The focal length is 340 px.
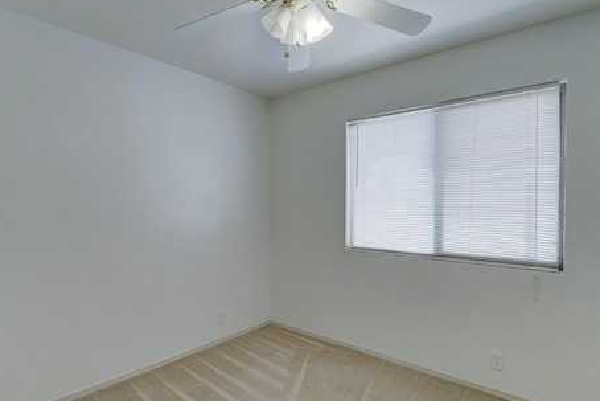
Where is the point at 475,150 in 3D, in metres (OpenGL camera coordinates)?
(1.26, 0.36, -2.65)

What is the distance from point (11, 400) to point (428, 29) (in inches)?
140

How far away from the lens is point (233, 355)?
2984 millimetres

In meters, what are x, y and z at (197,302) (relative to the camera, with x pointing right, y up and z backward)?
(-0.95, -0.94, -3.06)

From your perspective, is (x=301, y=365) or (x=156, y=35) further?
(x=301, y=365)

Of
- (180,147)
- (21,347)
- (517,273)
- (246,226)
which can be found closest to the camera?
(21,347)

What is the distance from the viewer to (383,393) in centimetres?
248

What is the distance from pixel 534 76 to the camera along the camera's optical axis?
242 cm

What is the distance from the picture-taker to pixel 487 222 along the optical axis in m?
2.61

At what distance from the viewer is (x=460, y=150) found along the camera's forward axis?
271 cm

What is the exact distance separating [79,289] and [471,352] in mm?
2853

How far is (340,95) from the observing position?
3.33 m

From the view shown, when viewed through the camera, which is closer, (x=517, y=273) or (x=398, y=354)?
(x=517, y=273)

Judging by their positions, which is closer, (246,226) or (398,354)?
(398,354)

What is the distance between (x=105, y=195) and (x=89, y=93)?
730mm

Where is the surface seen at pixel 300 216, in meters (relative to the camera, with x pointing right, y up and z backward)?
(-0.01, -0.17, -3.60)

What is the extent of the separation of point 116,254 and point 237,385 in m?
1.33

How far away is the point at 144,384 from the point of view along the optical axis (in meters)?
2.44

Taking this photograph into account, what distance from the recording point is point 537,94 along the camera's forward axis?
96.0 inches

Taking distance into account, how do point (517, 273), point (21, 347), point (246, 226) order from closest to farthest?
point (21, 347) < point (517, 273) < point (246, 226)

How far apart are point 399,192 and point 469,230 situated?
0.61 metres

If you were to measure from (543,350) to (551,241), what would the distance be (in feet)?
2.31

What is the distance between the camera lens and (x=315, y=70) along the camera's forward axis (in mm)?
3055
